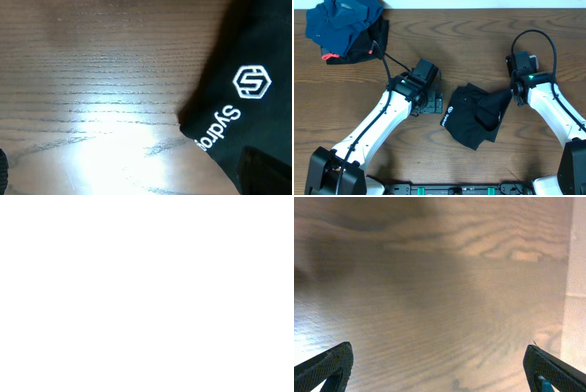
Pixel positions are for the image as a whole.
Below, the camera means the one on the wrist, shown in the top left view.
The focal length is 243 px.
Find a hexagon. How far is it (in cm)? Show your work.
Location: (251, 82)
Endpoints: (252, 65), (252, 99)
Size in pixels = 99 - 65 = 34 px
True size ~ 2.2 cm
Depth = focal length * true size / size in pixels = 243 * 2.2 / 34 = 15.7 cm
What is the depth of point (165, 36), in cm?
18.5
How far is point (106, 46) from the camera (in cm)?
18.5
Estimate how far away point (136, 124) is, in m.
0.203
